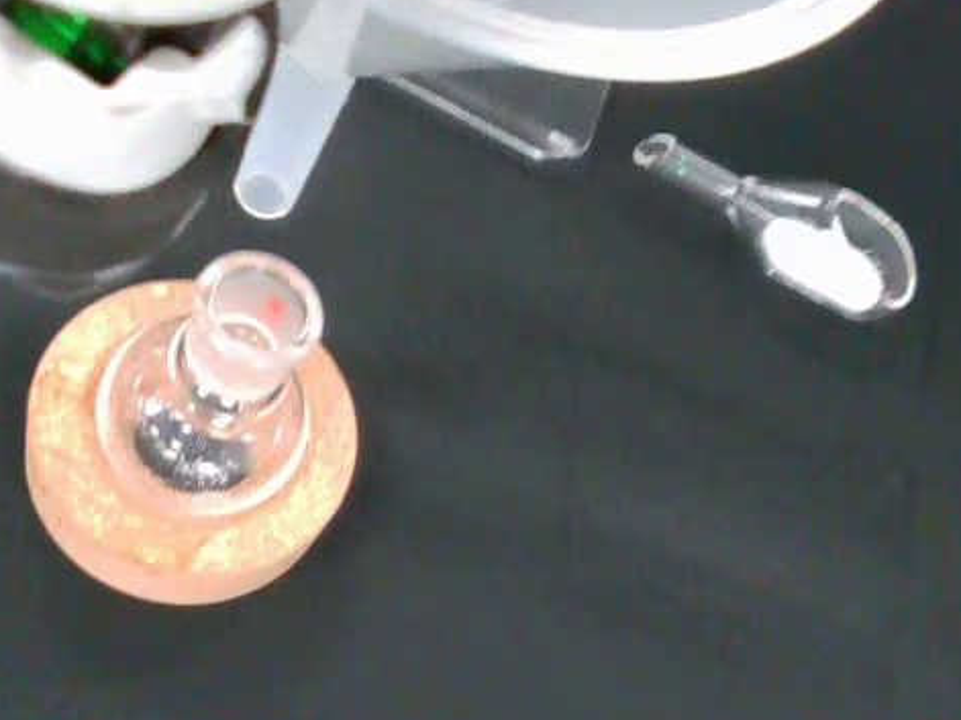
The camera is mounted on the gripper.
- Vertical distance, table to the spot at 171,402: 46mm
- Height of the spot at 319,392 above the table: 27mm
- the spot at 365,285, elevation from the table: 0mm
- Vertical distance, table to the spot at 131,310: 27mm
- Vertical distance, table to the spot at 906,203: 0mm
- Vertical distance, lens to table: 317mm
